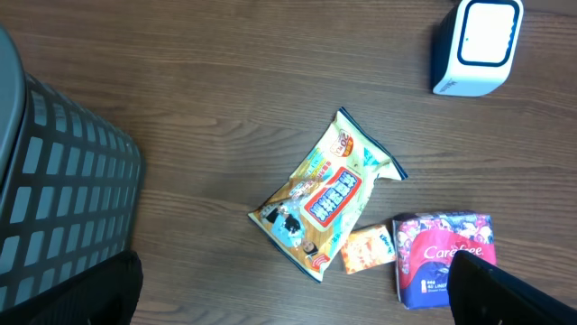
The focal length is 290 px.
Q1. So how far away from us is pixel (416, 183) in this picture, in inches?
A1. 17.8 in

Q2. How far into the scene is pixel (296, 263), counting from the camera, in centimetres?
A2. 40.9 cm

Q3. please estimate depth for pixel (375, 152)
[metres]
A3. 0.411 m

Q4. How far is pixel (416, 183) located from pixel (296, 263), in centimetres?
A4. 22.1 cm

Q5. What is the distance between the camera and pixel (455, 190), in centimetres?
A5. 45.3 cm

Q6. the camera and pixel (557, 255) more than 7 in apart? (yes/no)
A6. Yes

